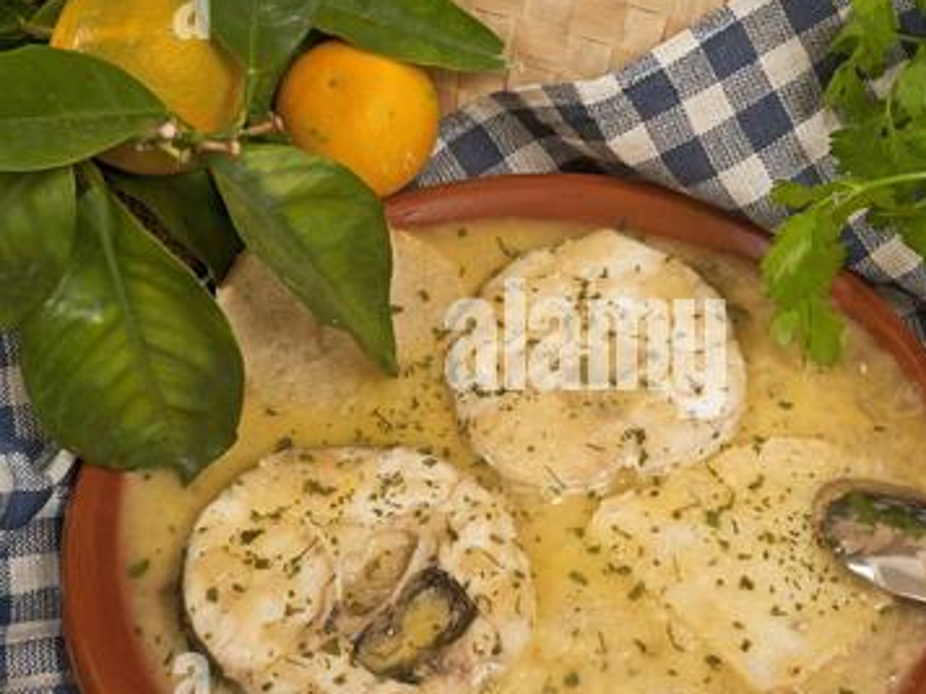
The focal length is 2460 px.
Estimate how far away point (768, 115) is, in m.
0.764
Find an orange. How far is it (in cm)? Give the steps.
Position in the image: (362, 113)
Edge pixels: (290, 71), (430, 152)
Apparent span = √((430 - 290)² + (152 - 71)²) = 162 px
Real span ≈ 5.0 cm
Depth = focal length × real span / apparent span = 2460 × 5.0 / 162 = 75.9 cm
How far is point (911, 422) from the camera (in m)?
0.744
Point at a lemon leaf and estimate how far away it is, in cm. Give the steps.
Position in the image: (131, 352)
Edge pixels: (81, 198), (188, 479)
Apparent span = √((188 - 81)² + (479 - 198)²) = 301 px
Real span ≈ 8.7 cm
Depth = focal length × real span / apparent span = 2460 × 8.7 / 301 = 71.1 cm
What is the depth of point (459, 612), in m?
0.701
